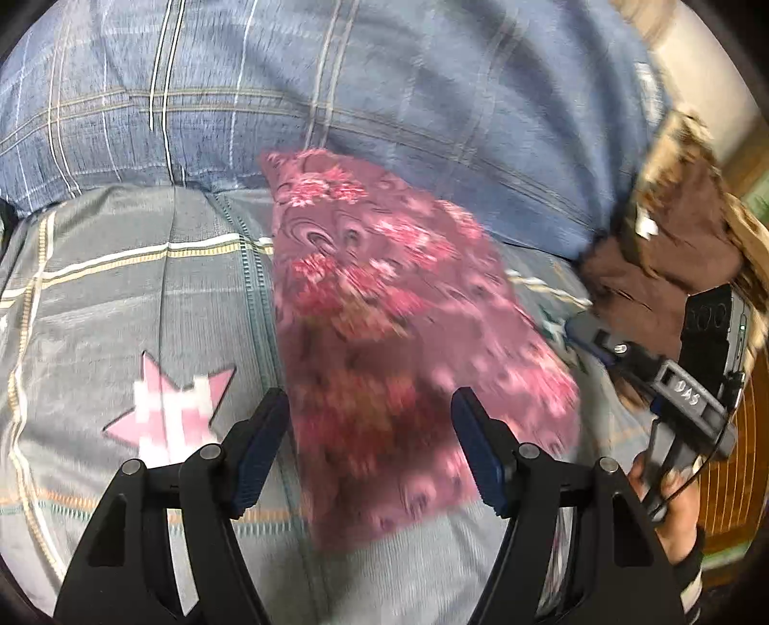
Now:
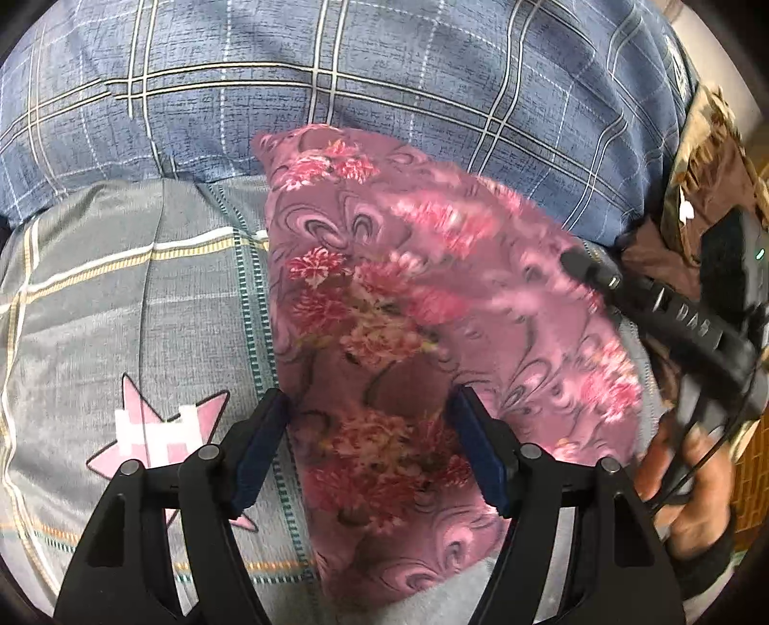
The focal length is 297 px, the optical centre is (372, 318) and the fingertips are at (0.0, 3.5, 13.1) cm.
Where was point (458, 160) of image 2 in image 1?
[429, 183]
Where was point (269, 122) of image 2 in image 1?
[271, 144]
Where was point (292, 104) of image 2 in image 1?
[292, 130]
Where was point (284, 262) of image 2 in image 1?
[290, 263]
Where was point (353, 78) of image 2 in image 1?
[345, 112]
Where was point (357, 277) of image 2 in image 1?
[346, 277]
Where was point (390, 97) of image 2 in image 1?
[374, 129]
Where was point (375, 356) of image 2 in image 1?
[353, 335]
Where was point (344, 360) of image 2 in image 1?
[331, 337]
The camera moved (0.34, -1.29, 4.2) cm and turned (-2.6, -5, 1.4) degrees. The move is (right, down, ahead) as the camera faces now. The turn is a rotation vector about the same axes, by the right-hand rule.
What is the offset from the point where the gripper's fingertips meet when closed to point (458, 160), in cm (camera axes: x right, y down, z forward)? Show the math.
In image 1: (429, 183)
Lens distortion: too large to triangulate
Estimated depth ≈ 25.1 cm
Right of the camera ≈ 8.3 cm
Down from the camera ≈ -15.4 cm
Offset = (right, down, depth) − fingertips = (8.3, -15.4, 25.1) − (0.0, 3.5, 13.1) = (8.3, -18.9, 12.0) cm
Between the fingers? no
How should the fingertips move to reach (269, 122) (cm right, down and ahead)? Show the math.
In image 1: (271, 144)
Lens distortion: large, but it has little effect on this depth
Without the rotation = (271, 144) rotated by (2.6, 5, -1.4) degrees = (292, 133)
Disparity in x = 292 − 269 = 23 px
Pixels from centre = 292 − 372 = -80 px
Depth = (focal length × move right − pixels from centre × move ahead) ÷ disparity = (297 × 0.34 − (-80) × 4.2) ÷ 23 = (100.98 − (-336)) ÷ 23 = 436.98 ÷ 23 = 19.0 cm
Right of the camera ≈ -8.3 cm
Down from the camera ≈ -15.7 cm
Offset = (right, down, depth) − fingertips = (-8.3, -15.7, 19.0) − (0.0, 3.5, 13.1) = (-8.3, -19.2, 5.9) cm
Between the fingers? no
